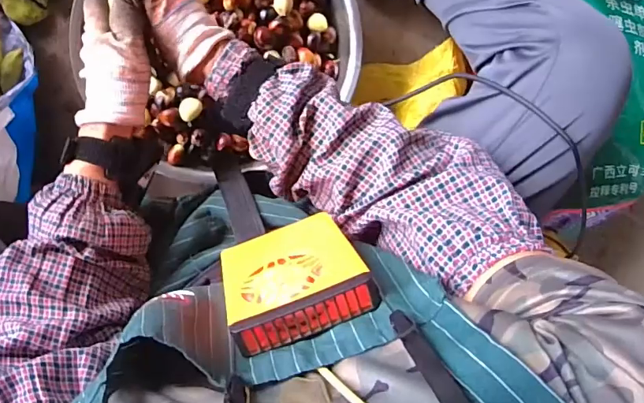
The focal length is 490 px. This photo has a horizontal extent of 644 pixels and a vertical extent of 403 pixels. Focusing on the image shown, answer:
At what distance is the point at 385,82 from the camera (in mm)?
655

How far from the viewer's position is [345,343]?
0.258 m

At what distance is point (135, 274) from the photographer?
36.5 cm

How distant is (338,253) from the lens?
305 millimetres

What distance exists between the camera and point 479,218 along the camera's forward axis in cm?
30.6

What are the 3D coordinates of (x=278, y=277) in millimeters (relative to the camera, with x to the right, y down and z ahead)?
(-26, 48, 300)

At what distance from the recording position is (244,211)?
1.286 ft

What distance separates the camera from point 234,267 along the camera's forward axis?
1.080 feet

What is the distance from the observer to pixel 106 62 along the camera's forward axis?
1.105 feet

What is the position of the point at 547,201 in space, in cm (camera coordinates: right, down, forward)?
(20.6, 0.7, 40.9)

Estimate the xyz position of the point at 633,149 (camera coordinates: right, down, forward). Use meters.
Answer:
(0.434, -0.049, 0.564)

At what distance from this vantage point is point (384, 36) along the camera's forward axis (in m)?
0.676
